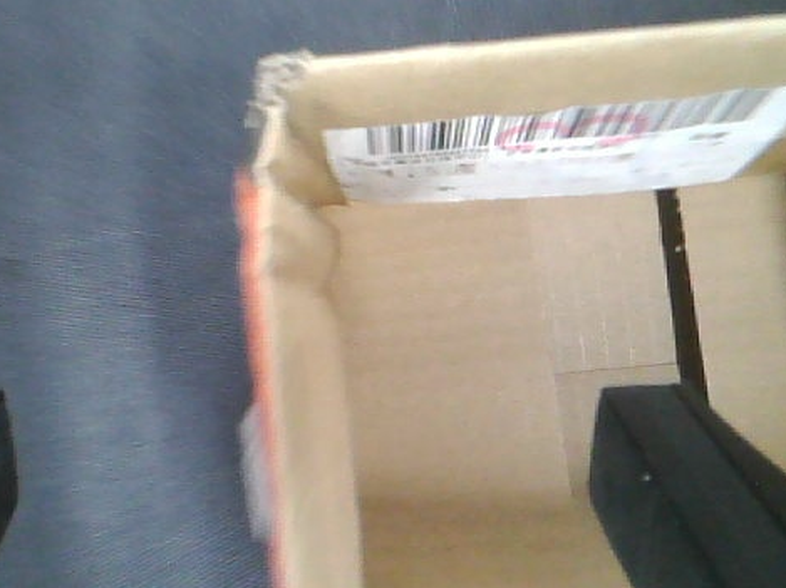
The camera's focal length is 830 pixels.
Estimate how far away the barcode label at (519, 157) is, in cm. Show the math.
Actual size ≈ 10.4 cm
Endpoints: (335, 176), (784, 131)
Size in the image = √((784 − 335)² + (176 − 131)²) = 451 px
Distance from the camera = focal length × actual size ÷ size in the image = 830 × 10.4 ÷ 451 = 19.1 cm
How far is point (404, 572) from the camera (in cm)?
29.1
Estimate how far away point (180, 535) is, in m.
0.29
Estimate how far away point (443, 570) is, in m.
0.29
